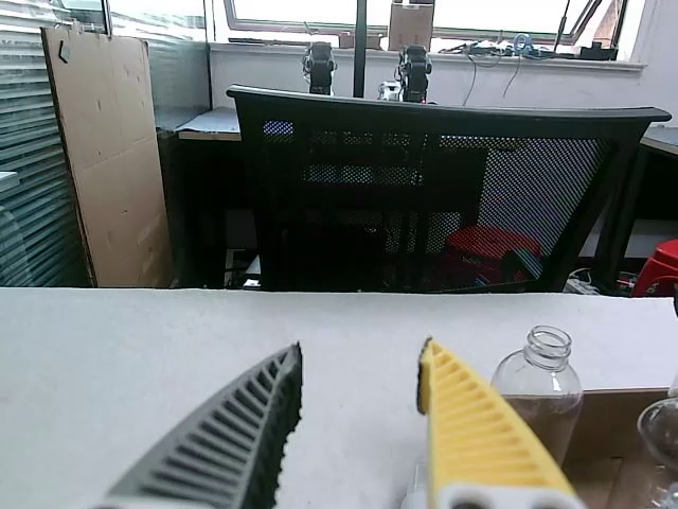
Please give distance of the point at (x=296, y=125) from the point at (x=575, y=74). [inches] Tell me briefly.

Taking depth into account, the point at (x=296, y=125) and the point at (x=575, y=74) are 73.1 inches apart.

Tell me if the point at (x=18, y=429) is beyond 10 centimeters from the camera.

yes

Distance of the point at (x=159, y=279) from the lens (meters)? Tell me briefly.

The distance between the lens and the point at (x=159, y=279) is 1.327 meters.

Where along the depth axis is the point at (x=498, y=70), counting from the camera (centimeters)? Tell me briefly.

The depth of the point at (x=498, y=70) is 194.4 centimeters.

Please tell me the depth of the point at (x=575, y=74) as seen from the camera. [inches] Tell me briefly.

The estimated depth of the point at (x=575, y=74) from the camera is 77.2 inches.

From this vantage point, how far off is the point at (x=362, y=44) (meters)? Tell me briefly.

In this image, the depth of the point at (x=362, y=44) is roughly 1.420 meters.

